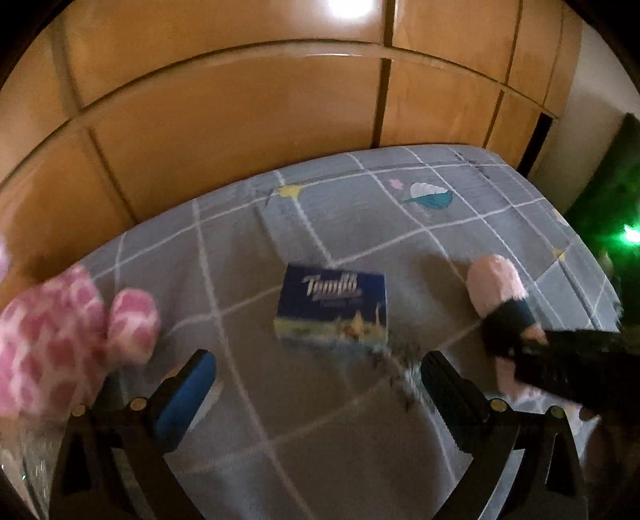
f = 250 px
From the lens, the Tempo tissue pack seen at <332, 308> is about 16 centimeters away.
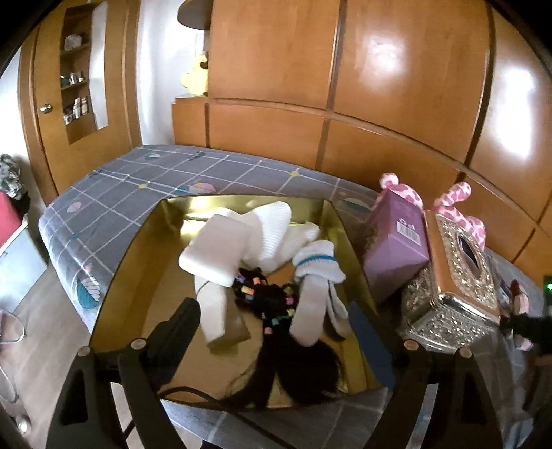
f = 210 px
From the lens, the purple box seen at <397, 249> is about 19 centimeters away.
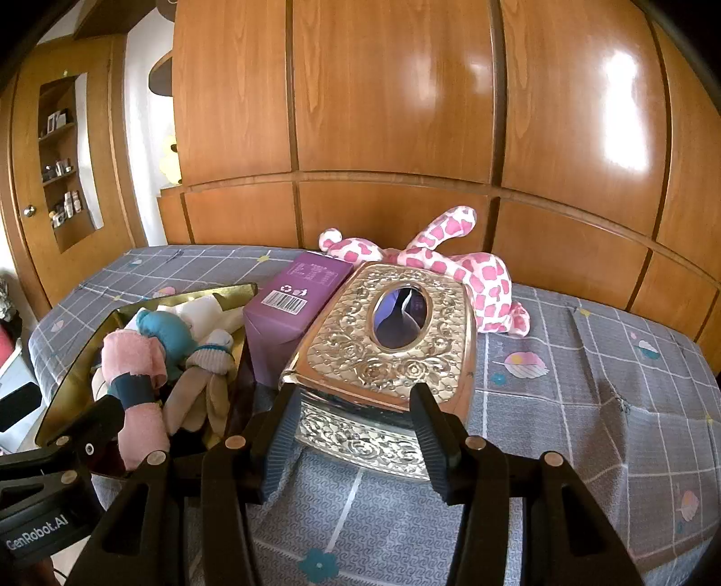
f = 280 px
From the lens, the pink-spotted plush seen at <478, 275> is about 26 centimeters away.
